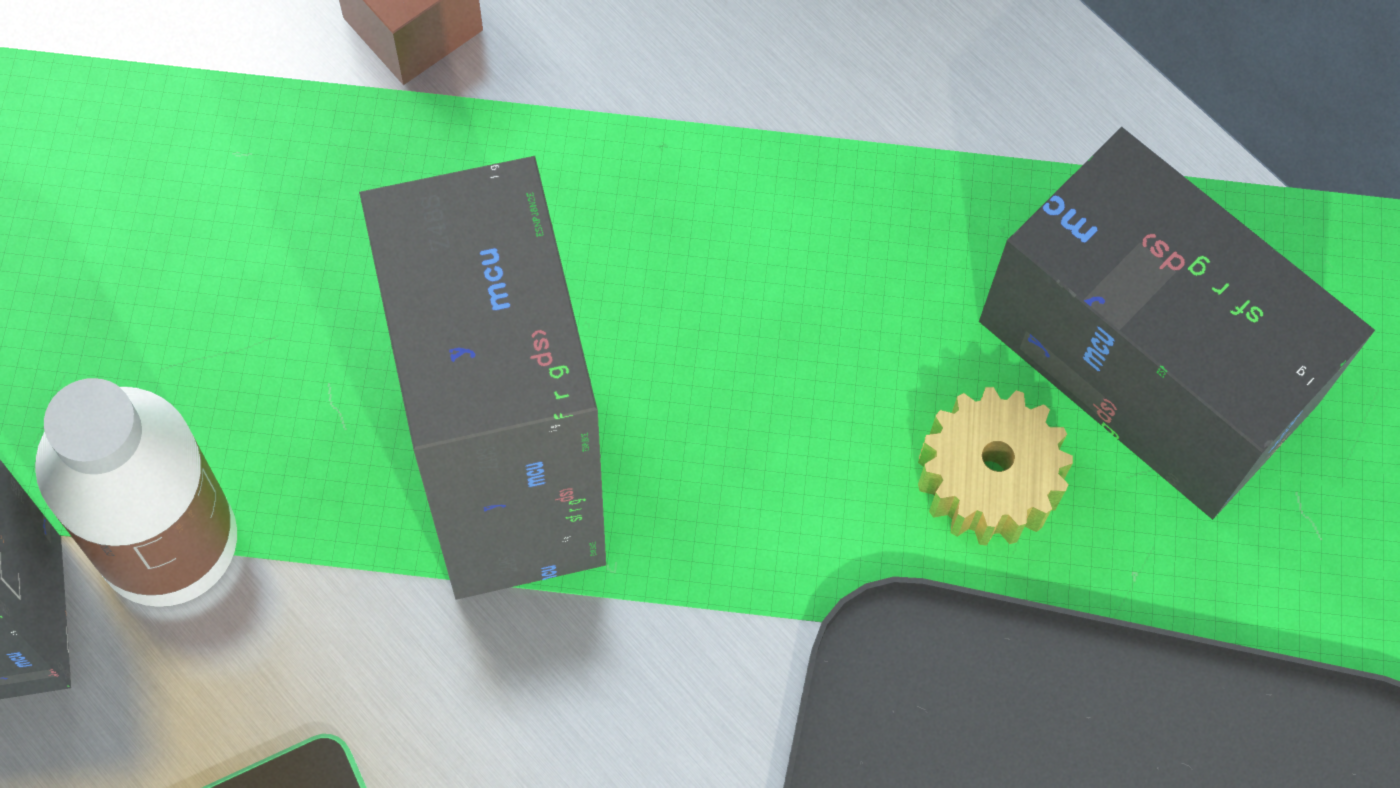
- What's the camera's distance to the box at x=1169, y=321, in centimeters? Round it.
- approximately 82cm
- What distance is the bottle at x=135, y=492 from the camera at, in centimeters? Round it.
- approximately 76cm
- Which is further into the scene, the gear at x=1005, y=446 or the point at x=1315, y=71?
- the point at x=1315, y=71
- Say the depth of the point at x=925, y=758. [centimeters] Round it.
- approximately 83cm
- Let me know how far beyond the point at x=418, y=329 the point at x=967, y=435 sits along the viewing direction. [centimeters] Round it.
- approximately 15cm
